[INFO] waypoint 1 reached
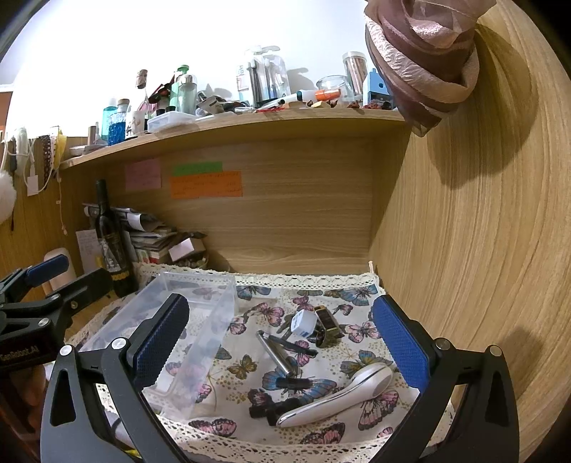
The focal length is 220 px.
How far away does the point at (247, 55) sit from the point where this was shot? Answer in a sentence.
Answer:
From the viewpoint of this photo, the point at (247, 55) is 380 millimetres away.
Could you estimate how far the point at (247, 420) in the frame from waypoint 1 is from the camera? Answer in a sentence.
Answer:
The depth at the point at (247, 420) in the frame from waypoint 1 is 187 millimetres.
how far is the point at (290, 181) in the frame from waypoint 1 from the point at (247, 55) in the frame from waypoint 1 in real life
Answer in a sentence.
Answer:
The distance of the point at (247, 55) in the frame from waypoint 1 from the point at (290, 181) in the frame from waypoint 1 is about 333 millimetres.
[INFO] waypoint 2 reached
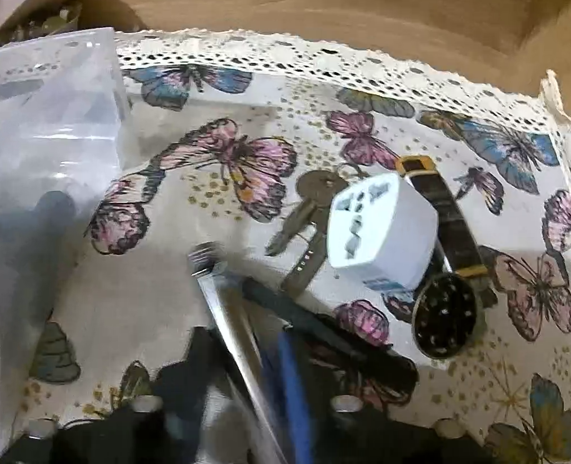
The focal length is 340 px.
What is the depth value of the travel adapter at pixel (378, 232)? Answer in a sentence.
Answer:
The distance from the camera to the travel adapter at pixel (378, 232) is 116 millimetres.
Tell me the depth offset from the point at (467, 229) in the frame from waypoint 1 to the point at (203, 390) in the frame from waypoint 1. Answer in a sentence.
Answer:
The extra depth of the point at (203, 390) in the frame from waypoint 1 over the point at (467, 229) in the frame from waypoint 1 is 67 millimetres.
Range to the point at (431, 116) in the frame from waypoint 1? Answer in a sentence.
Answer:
The z-distance from the camera to the point at (431, 116) in the frame from waypoint 1 is 126 millimetres.
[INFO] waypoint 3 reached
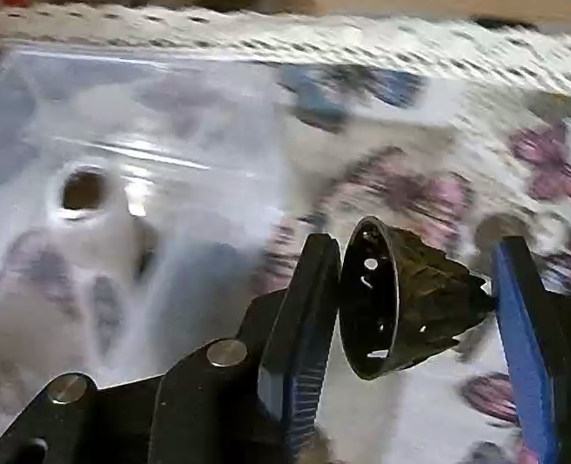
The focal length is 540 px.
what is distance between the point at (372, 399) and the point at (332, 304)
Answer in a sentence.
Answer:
The actual distance between the point at (372, 399) and the point at (332, 304) is close to 110 millimetres.
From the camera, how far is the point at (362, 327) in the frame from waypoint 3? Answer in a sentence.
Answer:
The point at (362, 327) in the frame from waypoint 3 lies at roughly 116 millimetres from the camera.
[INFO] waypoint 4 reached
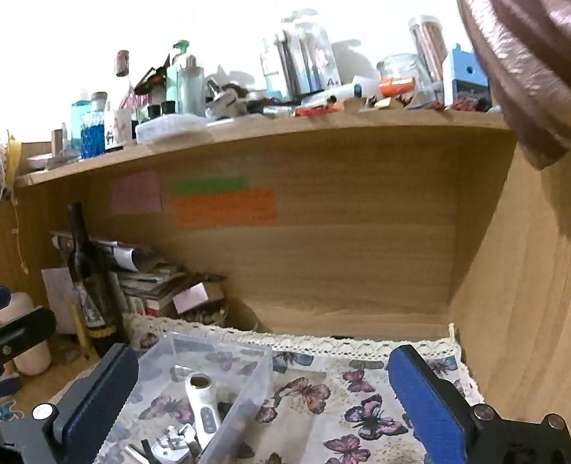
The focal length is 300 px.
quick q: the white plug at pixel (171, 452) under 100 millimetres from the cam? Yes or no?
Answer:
No.
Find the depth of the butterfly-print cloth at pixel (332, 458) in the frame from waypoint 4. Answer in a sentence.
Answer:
In camera coordinates, the butterfly-print cloth at pixel (332, 458) in the frame from waypoint 4 has a depth of 257 millimetres.
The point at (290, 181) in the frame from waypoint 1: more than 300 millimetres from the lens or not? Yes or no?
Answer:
Yes.
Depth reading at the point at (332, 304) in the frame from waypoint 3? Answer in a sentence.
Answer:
Relative to the camera, the point at (332, 304) in the frame from waypoint 3 sits at a depth of 108 millimetres.
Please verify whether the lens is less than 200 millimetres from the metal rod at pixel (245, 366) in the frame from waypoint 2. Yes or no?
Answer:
Yes.
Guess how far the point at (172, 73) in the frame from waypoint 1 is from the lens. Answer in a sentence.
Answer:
Along the camera's viewing axis, the point at (172, 73) in the frame from waypoint 1 is 392 millimetres out.
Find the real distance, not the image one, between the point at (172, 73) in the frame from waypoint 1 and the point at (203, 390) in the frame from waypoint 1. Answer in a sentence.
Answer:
Measured point to point, the point at (172, 73) in the frame from waypoint 1 and the point at (203, 390) in the frame from waypoint 1 are 656 millimetres apart.
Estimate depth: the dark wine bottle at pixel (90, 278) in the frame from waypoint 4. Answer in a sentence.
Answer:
The z-distance from the camera to the dark wine bottle at pixel (90, 278) in the frame from waypoint 4 is 427 millimetres.
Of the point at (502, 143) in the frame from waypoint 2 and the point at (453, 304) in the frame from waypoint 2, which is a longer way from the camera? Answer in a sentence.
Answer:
From the camera's viewpoint, the farther of the point at (502, 143) in the frame from waypoint 2 and the point at (453, 304) in the frame from waypoint 2 is the point at (502, 143) in the frame from waypoint 2.
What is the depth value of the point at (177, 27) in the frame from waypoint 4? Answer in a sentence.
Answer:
The camera sees the point at (177, 27) in the frame from waypoint 4 at a depth of 508 millimetres.
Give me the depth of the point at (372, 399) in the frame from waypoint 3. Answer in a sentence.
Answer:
The range from the camera to the point at (372, 399) in the frame from waypoint 3 is 203 millimetres.
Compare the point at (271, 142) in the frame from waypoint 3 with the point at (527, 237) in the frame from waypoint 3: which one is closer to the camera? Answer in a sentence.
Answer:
Between the point at (271, 142) in the frame from waypoint 3 and the point at (527, 237) in the frame from waypoint 3, the one more in the foreground is the point at (527, 237) in the frame from waypoint 3.
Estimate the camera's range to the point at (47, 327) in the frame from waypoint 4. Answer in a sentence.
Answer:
From where the picture was taken, the point at (47, 327) in the frame from waypoint 4 is about 120 millimetres away.
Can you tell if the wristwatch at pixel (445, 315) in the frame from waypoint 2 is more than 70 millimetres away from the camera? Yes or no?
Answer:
Yes.
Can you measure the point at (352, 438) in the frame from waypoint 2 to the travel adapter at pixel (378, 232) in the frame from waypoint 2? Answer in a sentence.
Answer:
distance from the point at (352, 438) in the frame from waypoint 2 to the travel adapter at pixel (378, 232) in the frame from waypoint 2 is roughly 69 millimetres
